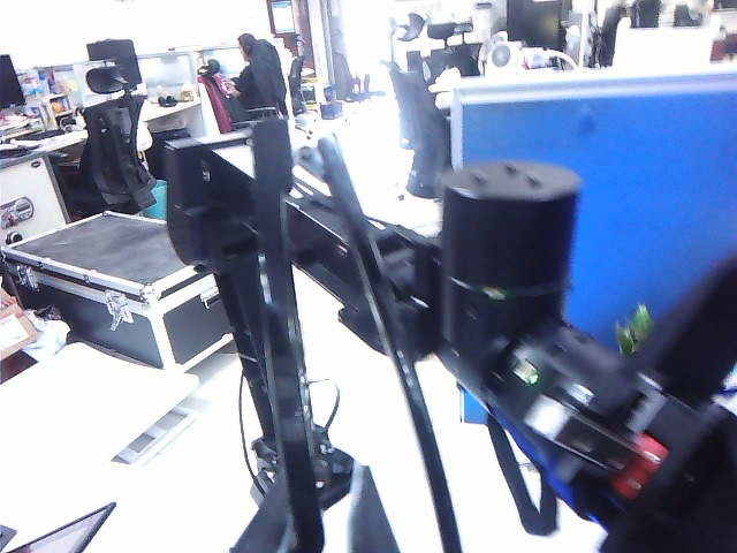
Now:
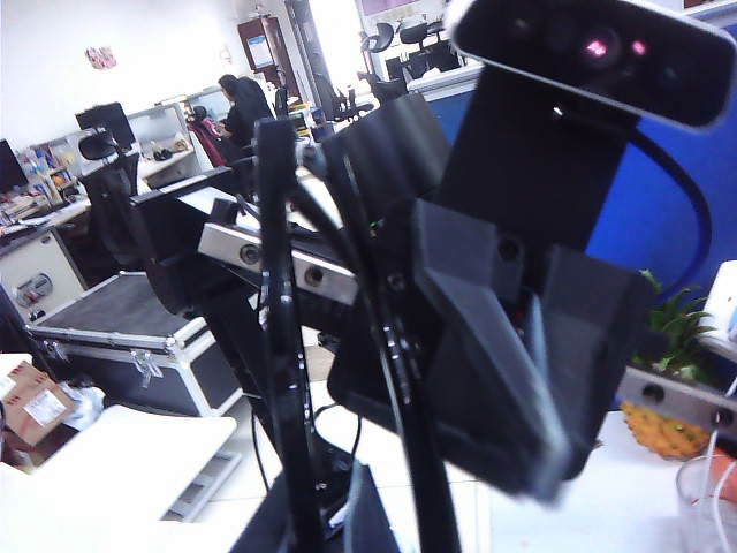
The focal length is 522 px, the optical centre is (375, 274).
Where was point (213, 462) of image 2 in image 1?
[168, 416]
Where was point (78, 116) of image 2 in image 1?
[89, 46]
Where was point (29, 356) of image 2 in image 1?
[1, 278]
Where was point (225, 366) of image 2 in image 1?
[197, 324]
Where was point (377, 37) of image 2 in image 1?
[407, 27]
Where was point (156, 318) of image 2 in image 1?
[136, 264]
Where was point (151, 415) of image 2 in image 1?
[113, 358]
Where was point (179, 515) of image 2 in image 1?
[125, 462]
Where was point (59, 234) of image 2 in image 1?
[50, 161]
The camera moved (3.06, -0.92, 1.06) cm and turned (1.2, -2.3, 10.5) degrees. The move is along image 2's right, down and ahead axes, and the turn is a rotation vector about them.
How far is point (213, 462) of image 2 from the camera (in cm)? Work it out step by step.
Same point in image 1: (168, 416)
Lens distortion: small
With the camera's turn undone = (168, 416) rotated by (-1.2, 2.3, -10.5) degrees = (220, 459)
Shift in x = 220 - 213 = 7 px, too small to triangulate
Depth: about 234.9 cm
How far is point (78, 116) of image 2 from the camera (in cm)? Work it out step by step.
Same point in image 1: (89, 46)
Lens distortion: small
With the camera's turn undone = (89, 46) rotated by (-1.2, 2.3, -10.5) degrees = (83, 116)
Shift in x = 83 - 78 = 5 px, too small to triangulate
Depth: about 537.9 cm
